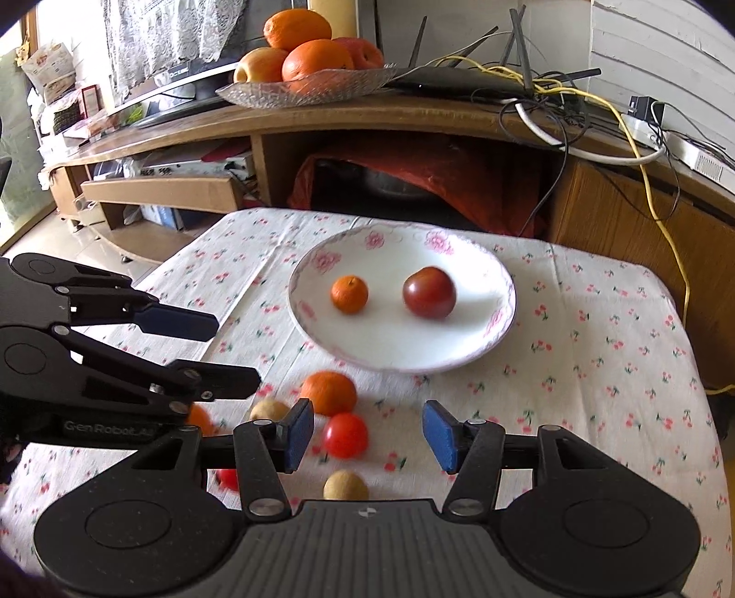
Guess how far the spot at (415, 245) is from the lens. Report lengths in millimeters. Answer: 319mm
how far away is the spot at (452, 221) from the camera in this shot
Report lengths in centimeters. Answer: 41.9cm
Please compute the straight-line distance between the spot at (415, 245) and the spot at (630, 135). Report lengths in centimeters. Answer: 26.7cm
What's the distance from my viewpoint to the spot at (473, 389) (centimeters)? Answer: 22.6cm
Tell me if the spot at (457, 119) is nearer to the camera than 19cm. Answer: no
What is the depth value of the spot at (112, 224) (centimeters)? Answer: 75.3cm
